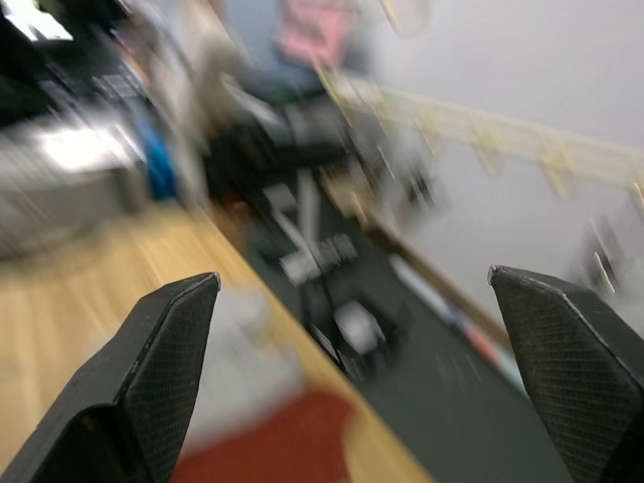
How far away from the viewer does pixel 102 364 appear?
63 mm

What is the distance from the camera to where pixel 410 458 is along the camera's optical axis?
297 mm

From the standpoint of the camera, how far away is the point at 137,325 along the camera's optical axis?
0.071 metres

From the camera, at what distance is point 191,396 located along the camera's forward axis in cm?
8.5

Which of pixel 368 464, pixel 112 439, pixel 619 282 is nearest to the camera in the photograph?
pixel 112 439

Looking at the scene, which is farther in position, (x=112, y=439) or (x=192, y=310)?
(x=192, y=310)

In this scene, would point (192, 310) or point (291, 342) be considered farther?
point (291, 342)

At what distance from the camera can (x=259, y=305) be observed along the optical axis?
40.7cm

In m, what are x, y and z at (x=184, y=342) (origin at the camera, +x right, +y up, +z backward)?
(-0.028, -0.021, -0.080)

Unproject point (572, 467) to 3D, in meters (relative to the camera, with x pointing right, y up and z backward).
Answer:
(0.046, -0.042, -0.071)

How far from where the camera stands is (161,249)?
0.477 metres

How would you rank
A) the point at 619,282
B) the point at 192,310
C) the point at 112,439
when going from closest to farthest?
the point at 112,439, the point at 192,310, the point at 619,282

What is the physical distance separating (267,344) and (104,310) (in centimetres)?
17.9

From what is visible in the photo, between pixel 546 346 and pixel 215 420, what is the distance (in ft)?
0.973

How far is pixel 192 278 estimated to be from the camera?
96mm

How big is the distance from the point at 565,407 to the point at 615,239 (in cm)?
93.0

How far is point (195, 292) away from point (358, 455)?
0.887ft

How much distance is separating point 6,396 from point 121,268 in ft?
0.530

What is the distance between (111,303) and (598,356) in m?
0.439

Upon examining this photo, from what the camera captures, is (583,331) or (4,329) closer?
(583,331)

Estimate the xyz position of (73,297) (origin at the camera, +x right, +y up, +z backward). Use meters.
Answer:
(-0.264, -0.063, -0.414)

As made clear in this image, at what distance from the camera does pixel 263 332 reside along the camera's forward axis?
0.380 meters

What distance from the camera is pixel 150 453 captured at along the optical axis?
64 millimetres
